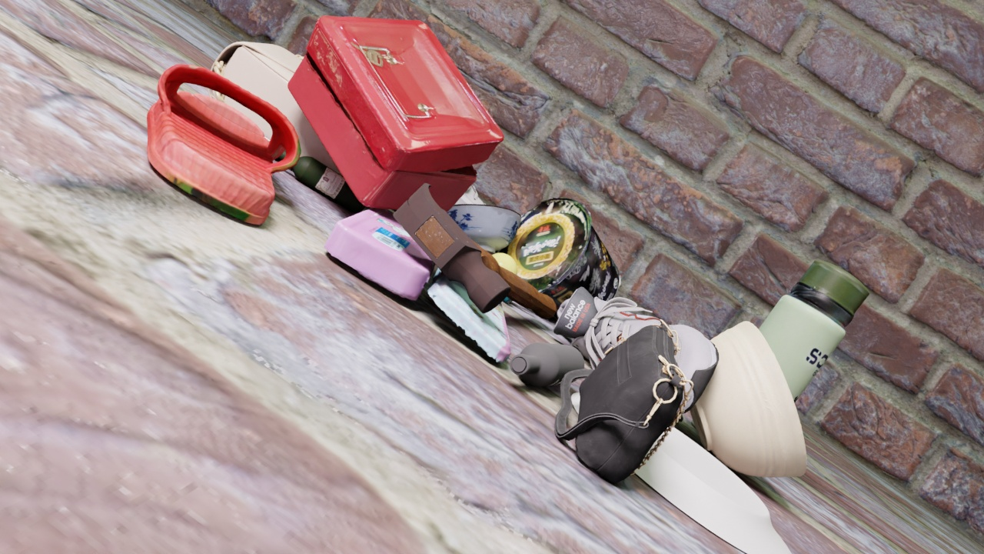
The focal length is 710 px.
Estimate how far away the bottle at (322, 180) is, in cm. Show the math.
Edge pixels: (293, 165), (363, 206)
Actual size parallel to the image plane: about 7.6 cm
Size in the image = sqrt((363 - 293)^2 + (206 - 165)^2) = 81 px
Distance = focal length * actual size / size in the image = 710 * 7.6 / 81 = 66.6 cm
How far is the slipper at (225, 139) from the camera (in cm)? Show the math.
Edge pixels: (157, 82), (298, 156)
Actual size parallel to the image plane: about 11.2 cm
Size in the image = sqrt((298 - 157)^2 + (156 - 82)^2) = 159 px
Distance = focal length * actual size / size in the image = 710 * 11.2 / 159 = 50.0 cm
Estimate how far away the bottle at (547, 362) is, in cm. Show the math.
Edge pixels: (509, 364), (585, 364)
Actual size parallel to the image plane: about 5.3 cm
Size in the image = 585 - 509 = 76 px
Distance = focal length * actual size / size in the image = 710 * 5.3 / 76 = 49.5 cm
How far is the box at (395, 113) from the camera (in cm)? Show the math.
Edge pixels: (319, 17), (450, 207)
Actual size parallel to the image plane: about 20.6 cm
Size in the image = sqrt((450 - 319)^2 + (207 - 17)^2) = 231 px
Distance = focal length * actual size / size in the image = 710 * 20.6 / 231 = 63.3 cm
